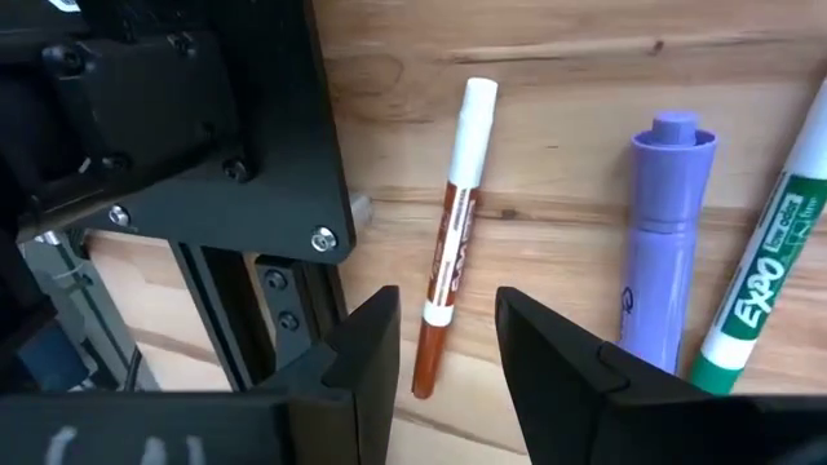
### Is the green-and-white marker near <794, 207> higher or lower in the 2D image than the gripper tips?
higher

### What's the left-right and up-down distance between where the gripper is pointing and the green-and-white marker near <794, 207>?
right: 7.9 centimetres, then up: 2.8 centimetres

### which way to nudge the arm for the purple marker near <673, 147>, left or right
right

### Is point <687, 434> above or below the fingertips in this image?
below

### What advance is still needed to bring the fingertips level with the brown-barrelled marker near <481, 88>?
2.6 centimetres

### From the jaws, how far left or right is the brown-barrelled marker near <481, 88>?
right: 0.8 centimetres

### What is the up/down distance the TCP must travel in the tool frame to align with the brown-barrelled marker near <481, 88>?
up: 5.4 centimetres

